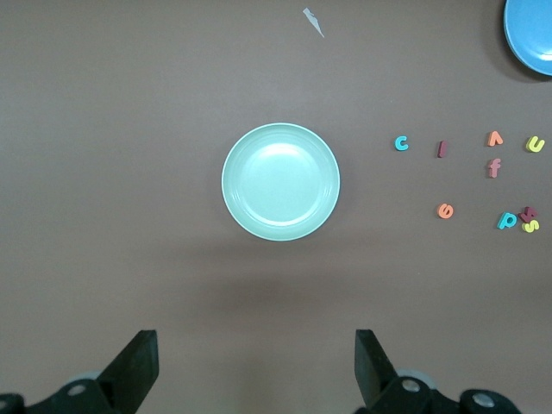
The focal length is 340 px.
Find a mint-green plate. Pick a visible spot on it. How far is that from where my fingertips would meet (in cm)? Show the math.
Where the fingertips would meet: pixel (257, 337), depth ≈ 16.4 cm
Mint-green plate: pixel (280, 172), depth ≈ 57.4 cm
Ahead = object depth - fingertip depth = 57.4 - 16.4 = 41.0 cm
Right of the fingertips ≈ 1.4 cm
Down from the fingertips ≈ -12.9 cm
Straight-line distance = sqrt(ahead^2 + right^2 + down^2) = sqrt(41.0^2 + 1.4^2 + (-12.9)^2) = 43.0 cm
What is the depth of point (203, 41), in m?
0.549
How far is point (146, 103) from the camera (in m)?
0.562
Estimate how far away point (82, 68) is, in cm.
55.3
